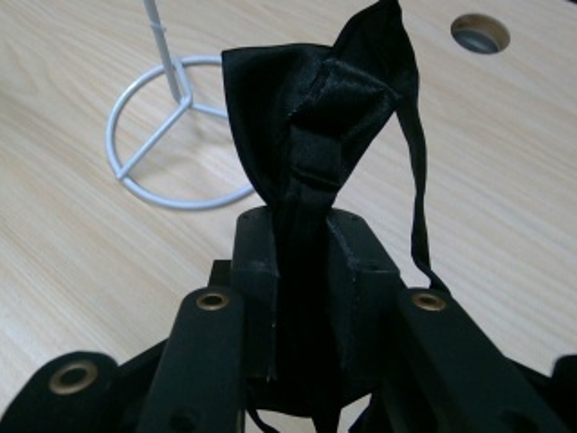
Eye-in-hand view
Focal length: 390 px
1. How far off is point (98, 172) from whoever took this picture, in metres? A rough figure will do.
Its depth is about 0.27 metres.
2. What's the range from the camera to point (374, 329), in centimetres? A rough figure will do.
Depth: 8 centimetres.
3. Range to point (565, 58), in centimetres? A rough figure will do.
I'd say 34 centimetres.
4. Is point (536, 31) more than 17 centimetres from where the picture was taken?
Yes
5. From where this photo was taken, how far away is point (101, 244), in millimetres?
251 millimetres.
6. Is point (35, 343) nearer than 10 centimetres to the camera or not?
No
